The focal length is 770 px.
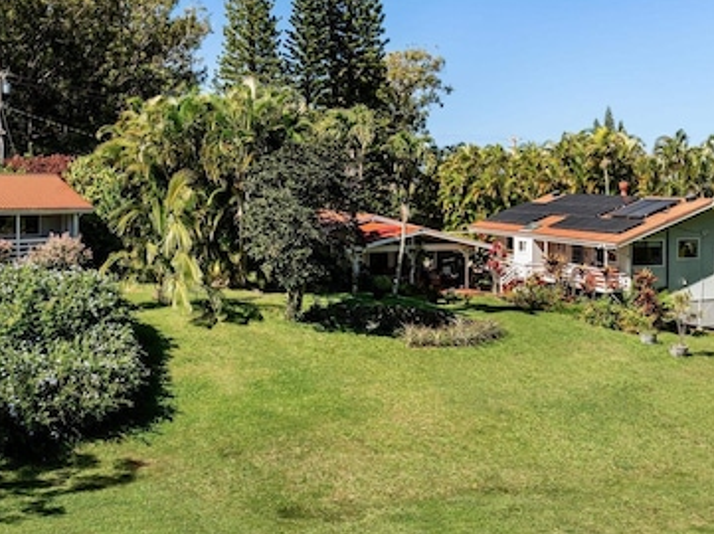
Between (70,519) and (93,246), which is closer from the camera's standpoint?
(70,519)

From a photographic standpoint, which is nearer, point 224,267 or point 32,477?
point 32,477

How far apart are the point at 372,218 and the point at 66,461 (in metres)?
19.6

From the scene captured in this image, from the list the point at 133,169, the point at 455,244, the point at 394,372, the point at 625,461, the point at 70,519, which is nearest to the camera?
the point at 70,519

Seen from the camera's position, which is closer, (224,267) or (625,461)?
(625,461)

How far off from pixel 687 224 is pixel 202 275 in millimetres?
16609

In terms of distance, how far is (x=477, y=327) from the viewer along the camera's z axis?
870 inches

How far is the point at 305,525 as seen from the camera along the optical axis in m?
11.6

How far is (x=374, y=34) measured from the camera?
4370 cm

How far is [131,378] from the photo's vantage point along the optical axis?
1533 centimetres

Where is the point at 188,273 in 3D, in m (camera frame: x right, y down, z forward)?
(-4.62, 0.17, 21.01)

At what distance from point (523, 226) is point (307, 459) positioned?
19.1 meters

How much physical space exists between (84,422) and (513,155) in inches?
1086

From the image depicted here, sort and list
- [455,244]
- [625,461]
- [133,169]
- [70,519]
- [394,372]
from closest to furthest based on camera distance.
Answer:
[70,519] → [625,461] → [394,372] → [133,169] → [455,244]

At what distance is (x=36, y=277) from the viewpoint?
1703 centimetres

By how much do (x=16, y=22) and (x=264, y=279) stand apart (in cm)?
2839

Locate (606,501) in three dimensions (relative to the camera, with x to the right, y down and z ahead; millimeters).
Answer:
(3993, 3736, 13121)

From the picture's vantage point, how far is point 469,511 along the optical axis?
486 inches

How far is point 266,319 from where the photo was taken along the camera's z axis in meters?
21.5

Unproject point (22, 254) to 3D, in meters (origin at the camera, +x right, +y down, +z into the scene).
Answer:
(-11.88, -0.46, 26.78)

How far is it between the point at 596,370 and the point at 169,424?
35.7ft

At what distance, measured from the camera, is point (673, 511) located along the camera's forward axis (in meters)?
12.9

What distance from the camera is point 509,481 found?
13.8 metres
